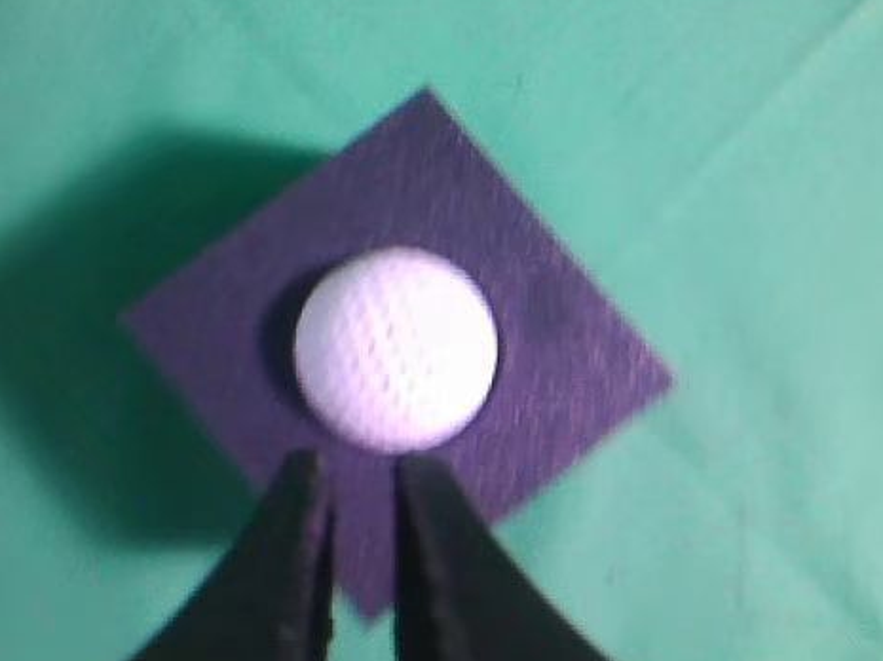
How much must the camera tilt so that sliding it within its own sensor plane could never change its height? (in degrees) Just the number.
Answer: 5
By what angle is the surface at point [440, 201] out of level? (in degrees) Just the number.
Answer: 1
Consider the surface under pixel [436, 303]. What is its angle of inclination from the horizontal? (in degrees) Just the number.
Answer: 18
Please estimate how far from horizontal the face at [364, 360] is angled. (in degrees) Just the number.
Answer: 21
